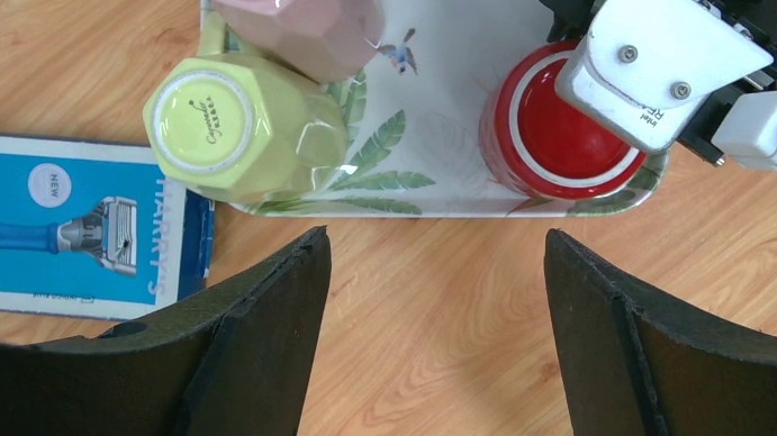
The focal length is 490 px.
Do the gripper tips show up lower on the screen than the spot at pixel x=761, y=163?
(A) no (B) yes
B
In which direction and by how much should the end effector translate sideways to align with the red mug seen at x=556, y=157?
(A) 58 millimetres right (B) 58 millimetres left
A
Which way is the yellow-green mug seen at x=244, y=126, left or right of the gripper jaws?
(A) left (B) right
A
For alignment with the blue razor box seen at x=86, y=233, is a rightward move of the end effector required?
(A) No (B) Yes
A
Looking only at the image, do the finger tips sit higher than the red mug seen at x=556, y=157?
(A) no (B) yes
A
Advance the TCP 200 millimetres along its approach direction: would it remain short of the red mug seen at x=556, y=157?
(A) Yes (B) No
B
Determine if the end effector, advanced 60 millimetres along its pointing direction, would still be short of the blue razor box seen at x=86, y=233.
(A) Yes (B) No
A
